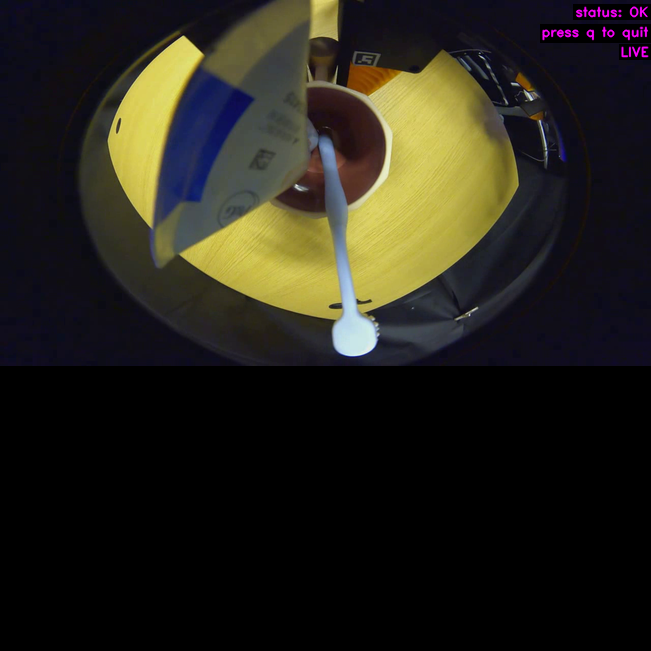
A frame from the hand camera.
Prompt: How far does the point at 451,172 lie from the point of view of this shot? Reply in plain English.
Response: The point at 451,172 has a depth from the camera of 0.188 meters.

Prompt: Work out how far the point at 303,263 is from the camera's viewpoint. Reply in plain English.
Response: Along the camera's viewing axis, the point at 303,263 is 0.227 meters out.

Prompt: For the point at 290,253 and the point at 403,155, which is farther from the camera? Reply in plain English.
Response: When the point at 290,253 and the point at 403,155 are compared by camera distance, the farther is the point at 290,253.

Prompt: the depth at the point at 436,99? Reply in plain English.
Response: The picture puts the point at 436,99 at a depth of 0.153 meters.

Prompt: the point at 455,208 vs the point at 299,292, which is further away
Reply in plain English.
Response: Looking at the point at 455,208 and the point at 299,292, the one further back is the point at 299,292.

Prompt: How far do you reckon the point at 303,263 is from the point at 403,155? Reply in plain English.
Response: The distance separating the point at 303,263 and the point at 403,155 is roughly 0.230 meters.

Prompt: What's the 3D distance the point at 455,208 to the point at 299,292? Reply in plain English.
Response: As the crow flies, the point at 455,208 to the point at 299,292 is 0.356 meters.

